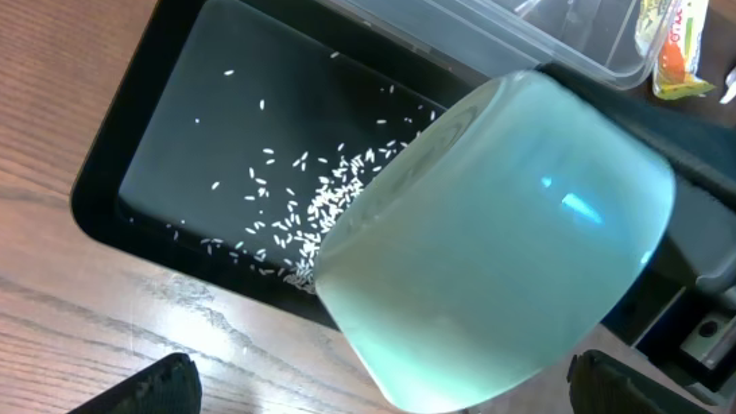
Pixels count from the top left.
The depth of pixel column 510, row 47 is 0.26 meters.
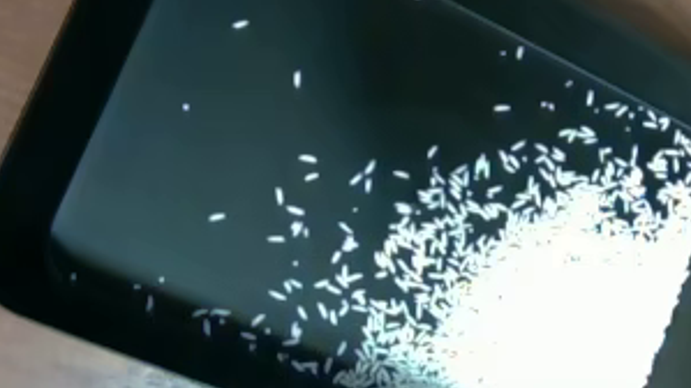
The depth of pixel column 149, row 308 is 0.32 meters.
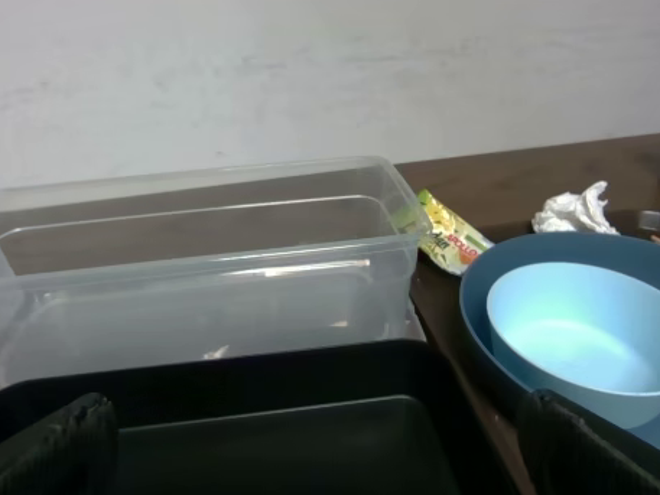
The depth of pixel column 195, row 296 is 0.28 meters.
